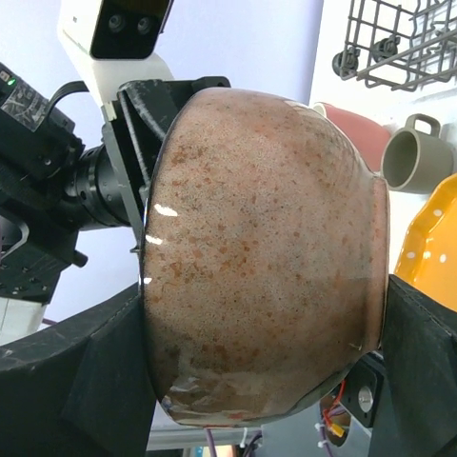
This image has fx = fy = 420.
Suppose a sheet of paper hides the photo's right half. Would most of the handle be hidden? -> yes
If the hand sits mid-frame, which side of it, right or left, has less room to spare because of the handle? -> right
